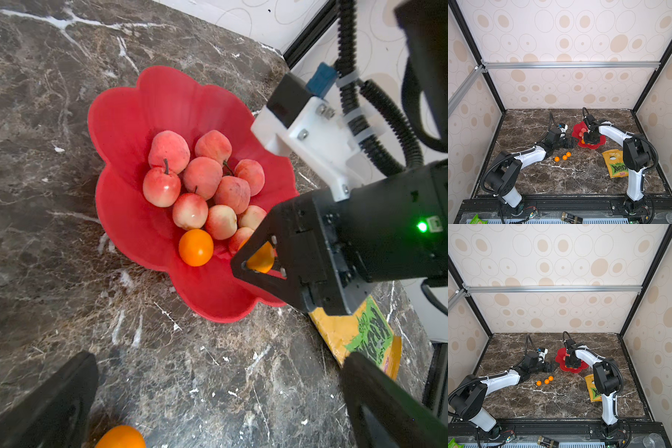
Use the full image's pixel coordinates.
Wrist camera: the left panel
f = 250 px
side shift to align with the fruit bowl at (135, 104) (inches): 3 left
fingertips to the fruit bowl at (135, 104) along approach axis (inches): 8
